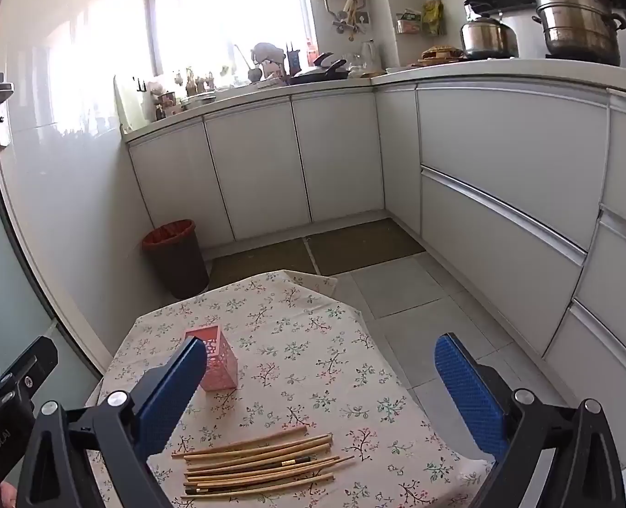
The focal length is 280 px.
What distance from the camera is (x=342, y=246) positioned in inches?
54.75

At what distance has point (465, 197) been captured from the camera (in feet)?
2.56

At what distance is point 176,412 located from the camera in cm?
8.1

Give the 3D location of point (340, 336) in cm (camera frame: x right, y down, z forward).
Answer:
(5.4, 16.4, 54.8)

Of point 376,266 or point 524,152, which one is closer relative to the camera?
point 524,152

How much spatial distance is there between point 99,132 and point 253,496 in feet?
4.16

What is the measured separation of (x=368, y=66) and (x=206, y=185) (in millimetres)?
1146

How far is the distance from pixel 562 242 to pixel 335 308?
54.5 centimetres

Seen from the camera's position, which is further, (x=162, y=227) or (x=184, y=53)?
(x=184, y=53)

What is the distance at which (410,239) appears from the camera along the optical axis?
1348 millimetres

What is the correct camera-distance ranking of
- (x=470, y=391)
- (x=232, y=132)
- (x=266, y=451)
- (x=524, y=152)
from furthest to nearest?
(x=232, y=132) → (x=524, y=152) → (x=266, y=451) → (x=470, y=391)

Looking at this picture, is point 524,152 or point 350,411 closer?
point 350,411

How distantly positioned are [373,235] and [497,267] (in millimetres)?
775

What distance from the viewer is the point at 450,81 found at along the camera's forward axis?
658 millimetres

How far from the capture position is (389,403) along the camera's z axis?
0.40 meters

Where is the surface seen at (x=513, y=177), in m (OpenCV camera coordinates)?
(0.493, -0.193, 0.554)

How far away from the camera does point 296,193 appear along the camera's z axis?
1377mm

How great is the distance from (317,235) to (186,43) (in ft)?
5.24

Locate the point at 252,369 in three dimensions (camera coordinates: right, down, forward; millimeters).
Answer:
(-118, 222, 504)

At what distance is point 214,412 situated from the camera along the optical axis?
0.42 m

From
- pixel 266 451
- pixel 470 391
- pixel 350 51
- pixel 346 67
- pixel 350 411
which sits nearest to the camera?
pixel 470 391

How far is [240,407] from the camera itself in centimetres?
43.1

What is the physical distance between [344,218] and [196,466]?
1.34 m
